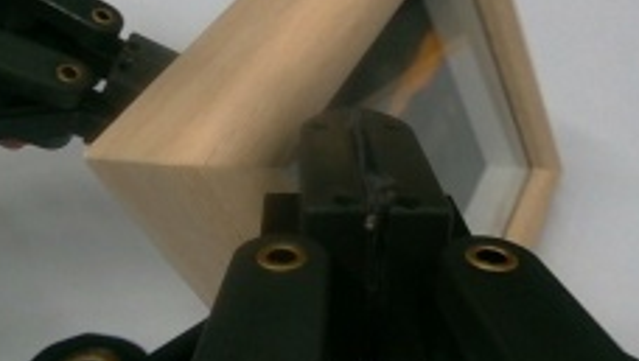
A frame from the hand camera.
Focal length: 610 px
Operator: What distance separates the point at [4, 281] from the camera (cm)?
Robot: approximately 22 centimetres
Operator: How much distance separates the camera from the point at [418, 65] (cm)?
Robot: approximately 16 centimetres
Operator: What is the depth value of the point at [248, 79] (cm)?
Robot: approximately 9 centimetres
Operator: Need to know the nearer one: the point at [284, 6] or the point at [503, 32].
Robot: the point at [284, 6]
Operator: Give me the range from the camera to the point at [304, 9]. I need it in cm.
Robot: approximately 11 centimetres
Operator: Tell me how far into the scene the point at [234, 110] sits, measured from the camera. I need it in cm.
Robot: approximately 9 centimetres
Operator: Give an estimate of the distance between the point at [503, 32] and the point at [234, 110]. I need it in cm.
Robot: approximately 11 centimetres
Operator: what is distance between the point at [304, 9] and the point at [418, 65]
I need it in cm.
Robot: approximately 6 centimetres
